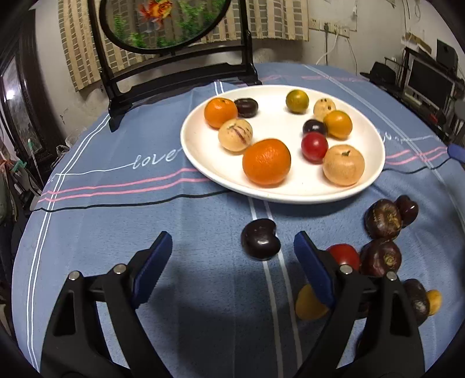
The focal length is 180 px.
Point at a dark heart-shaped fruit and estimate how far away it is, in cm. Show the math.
Location: (260, 238)
Edges: (241, 244), (276, 235)
Size in pixels = sqrt((276 - 241)^2 + (244 - 235)^2) = 36 px
Physical size ≈ 2.5 cm
Depth = focal length * physical size / size in pixels = 180 * 2.5 / 36 = 12.5 cm
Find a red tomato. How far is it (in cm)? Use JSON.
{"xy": [344, 254], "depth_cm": 9.6}
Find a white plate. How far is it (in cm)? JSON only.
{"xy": [203, 151], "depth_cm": 19.9}
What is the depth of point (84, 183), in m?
0.193
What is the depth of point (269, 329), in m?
0.087
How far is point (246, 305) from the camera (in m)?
0.101
